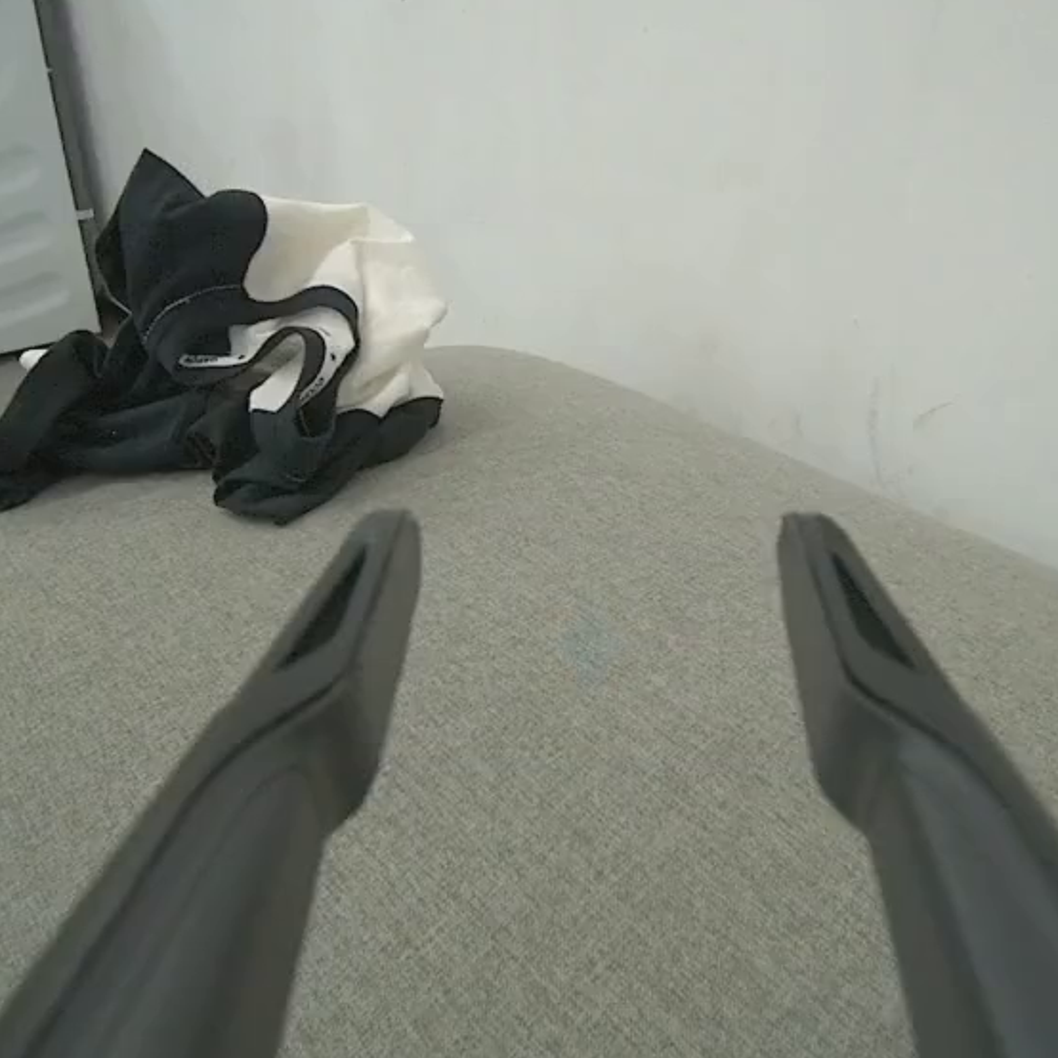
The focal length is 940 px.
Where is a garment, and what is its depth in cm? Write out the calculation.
Location: (264, 386)
Edges: (170, 468), (176, 170)
Size in pixels = √((176 − 170)² + (468 − 170)²) = 298 px
Actual size ≈ 14.1 cm
Depth = focal length × actual size ÷ size in pixels = 940 × 14.1 ÷ 298 = 44.5 cm
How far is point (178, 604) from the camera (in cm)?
35.7
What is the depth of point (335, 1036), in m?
0.214
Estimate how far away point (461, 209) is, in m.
0.868
